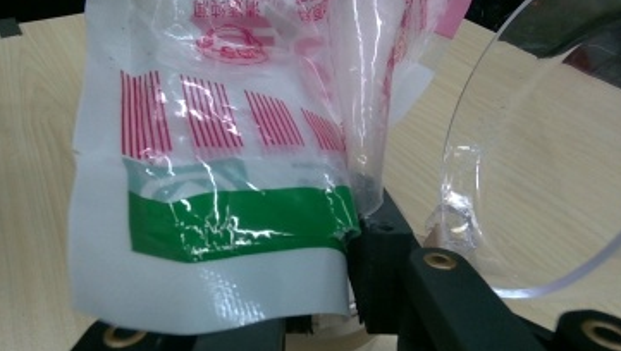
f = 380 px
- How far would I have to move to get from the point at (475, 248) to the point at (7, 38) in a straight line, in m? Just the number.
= 0.493
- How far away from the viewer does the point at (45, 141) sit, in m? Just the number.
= 0.282
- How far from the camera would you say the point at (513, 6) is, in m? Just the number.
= 1.737
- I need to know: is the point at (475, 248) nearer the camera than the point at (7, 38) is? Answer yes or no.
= Yes.
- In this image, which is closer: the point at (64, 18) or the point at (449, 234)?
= point at (449, 234)
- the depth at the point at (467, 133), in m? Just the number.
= 0.132
